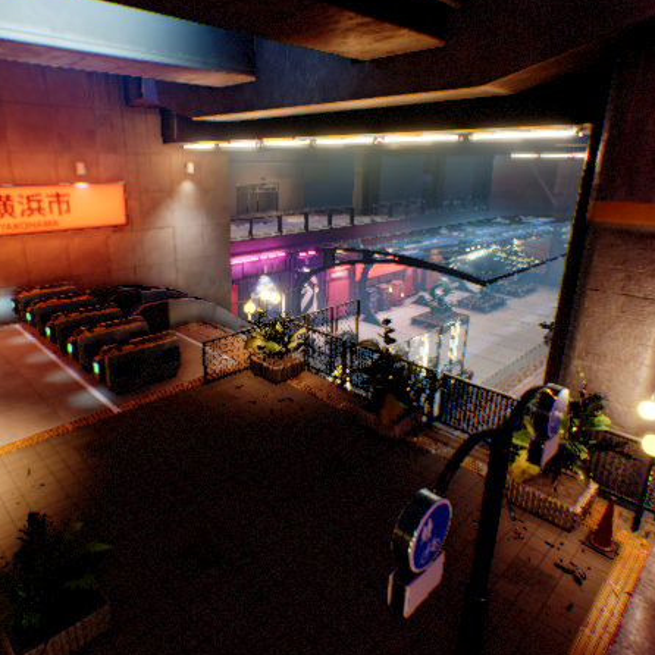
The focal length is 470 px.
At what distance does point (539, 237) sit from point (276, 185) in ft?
105

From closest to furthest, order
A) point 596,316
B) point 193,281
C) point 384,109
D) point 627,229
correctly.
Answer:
1. point 627,229
2. point 596,316
3. point 384,109
4. point 193,281

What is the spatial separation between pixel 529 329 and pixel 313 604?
3384 centimetres

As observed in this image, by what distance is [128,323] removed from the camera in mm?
12974

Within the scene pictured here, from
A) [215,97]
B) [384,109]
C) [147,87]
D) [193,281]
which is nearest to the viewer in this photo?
[384,109]

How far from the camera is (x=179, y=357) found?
12304mm

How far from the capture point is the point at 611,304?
8668 millimetres

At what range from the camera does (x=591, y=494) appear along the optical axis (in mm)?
8193

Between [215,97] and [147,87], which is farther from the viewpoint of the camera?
[147,87]

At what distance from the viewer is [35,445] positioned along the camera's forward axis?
9110 millimetres

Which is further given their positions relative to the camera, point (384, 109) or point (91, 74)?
point (91, 74)

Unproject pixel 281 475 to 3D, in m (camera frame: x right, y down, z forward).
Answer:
(-0.90, 2.70, 8.77)

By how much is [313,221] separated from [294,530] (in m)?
41.2

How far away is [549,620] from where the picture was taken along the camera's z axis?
6429 mm

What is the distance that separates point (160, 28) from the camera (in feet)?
32.5

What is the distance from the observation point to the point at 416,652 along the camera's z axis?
19.2 feet

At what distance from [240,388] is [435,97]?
801 cm

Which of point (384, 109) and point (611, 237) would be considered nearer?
point (611, 237)

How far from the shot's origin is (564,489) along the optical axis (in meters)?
8.26

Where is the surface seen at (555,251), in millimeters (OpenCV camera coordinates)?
(22193, -7653, 48592)

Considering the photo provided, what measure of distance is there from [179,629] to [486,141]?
139ft

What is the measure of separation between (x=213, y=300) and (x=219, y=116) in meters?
10.3

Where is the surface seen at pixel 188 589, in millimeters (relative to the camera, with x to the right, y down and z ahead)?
(-1908, 3526, 6354)
